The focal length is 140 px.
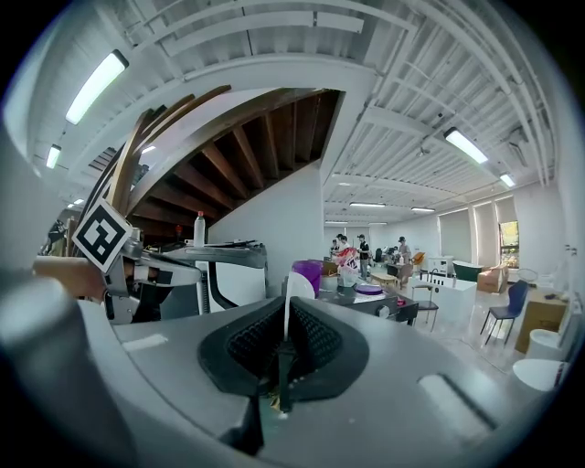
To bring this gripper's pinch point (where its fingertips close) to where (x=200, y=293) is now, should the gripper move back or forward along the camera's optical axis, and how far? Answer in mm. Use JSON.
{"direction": "forward", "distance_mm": 506}

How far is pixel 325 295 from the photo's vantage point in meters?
0.645

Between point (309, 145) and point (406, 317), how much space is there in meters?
2.113

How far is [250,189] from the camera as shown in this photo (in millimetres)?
1960

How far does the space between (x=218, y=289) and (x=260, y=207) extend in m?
1.480

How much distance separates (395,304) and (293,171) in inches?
77.53

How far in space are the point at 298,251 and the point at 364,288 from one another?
1.322 meters

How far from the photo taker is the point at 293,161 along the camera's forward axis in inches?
70.30

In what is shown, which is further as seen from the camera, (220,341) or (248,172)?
(248,172)

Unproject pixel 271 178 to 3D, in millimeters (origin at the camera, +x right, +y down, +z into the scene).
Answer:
(-276, -754, 1968)

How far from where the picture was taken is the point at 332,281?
3.023 feet

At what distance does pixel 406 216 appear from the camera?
3.998 m

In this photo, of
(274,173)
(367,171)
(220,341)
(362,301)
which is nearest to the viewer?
(220,341)

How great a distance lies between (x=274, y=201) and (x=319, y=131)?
113.8cm

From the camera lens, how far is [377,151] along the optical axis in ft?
6.023

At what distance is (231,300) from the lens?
66.0cm

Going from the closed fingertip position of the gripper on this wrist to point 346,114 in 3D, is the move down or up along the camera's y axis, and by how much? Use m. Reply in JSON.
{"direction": "up", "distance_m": 1.181}

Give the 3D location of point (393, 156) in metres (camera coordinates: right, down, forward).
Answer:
(1.761, -1.246, 1.878)

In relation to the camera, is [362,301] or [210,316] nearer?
[210,316]

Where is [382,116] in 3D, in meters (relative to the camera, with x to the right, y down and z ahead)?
(0.981, -1.206, 1.060)

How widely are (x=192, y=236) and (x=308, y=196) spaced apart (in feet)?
6.282

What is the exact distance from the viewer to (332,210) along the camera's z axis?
3.960 m

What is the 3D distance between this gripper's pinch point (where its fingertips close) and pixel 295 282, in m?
0.024

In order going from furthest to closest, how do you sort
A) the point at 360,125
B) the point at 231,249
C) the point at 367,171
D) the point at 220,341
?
the point at 367,171, the point at 360,125, the point at 231,249, the point at 220,341

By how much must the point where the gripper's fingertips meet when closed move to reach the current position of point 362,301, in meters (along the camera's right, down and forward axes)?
(0.337, 0.276, 0.444)

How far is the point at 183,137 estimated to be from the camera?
760mm

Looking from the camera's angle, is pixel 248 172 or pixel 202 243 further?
pixel 248 172
